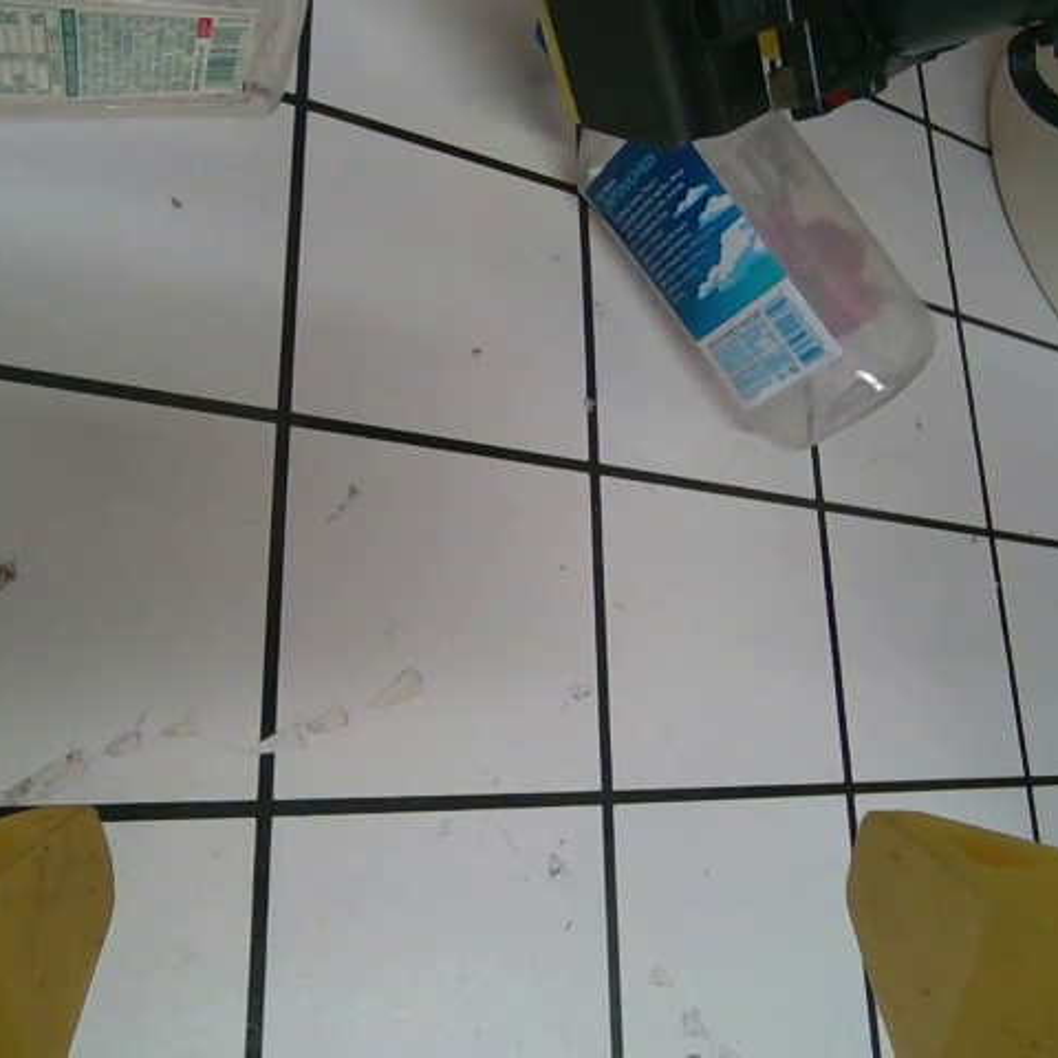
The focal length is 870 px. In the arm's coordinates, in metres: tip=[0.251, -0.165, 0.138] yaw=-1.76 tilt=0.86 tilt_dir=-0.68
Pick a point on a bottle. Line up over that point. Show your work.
Bottle: at (739, 225)
Where the gripper would land: (215, 809)
Offset right in the image ≈ 0.130 m
Offset up in the image ≈ 0.167 m
Image right, in the arm's axes = (cos(yaw), sin(yaw)) = (cos(-1.76), sin(-1.76)) = (-0.188, -0.982)
Image up, in the arm's axes = (-sin(yaw), cos(yaw)) = (0.982, -0.188)
Move = offset right × image right + offset up × image up = 0.130 × (-0.188, -0.982) + 0.167 × (0.982, -0.188) = (0.140, -0.159) m
Goal = tip + move = (0.251, -0.165) + (0.140, -0.159) = (0.391, -0.324) m
Distance to move = √(0.140² + (-0.159)²) = 0.212 m
Lined up already (within 0.02 m)? 0.212 ≥ 0.02, so no
